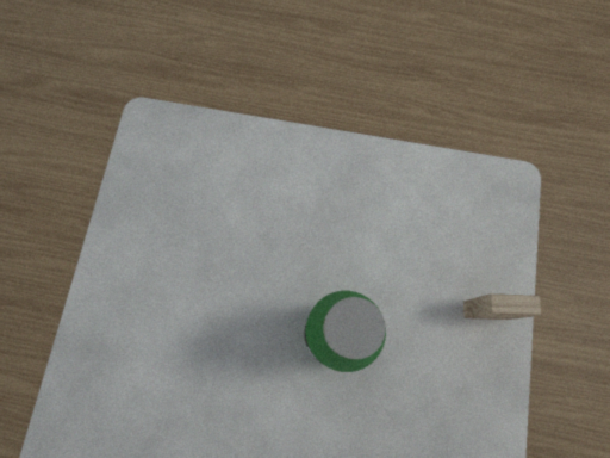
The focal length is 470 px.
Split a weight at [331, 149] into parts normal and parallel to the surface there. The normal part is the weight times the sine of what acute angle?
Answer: 90 deg
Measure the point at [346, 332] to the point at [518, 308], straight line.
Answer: 16.0 centimetres
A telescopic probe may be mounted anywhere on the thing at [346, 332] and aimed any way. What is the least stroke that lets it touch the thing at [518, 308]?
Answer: 8.3 centimetres
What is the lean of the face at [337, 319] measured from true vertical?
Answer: 90 deg
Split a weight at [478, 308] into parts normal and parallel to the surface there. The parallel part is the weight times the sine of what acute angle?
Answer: 90 deg
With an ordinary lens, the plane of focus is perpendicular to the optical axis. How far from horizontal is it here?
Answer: 14 deg
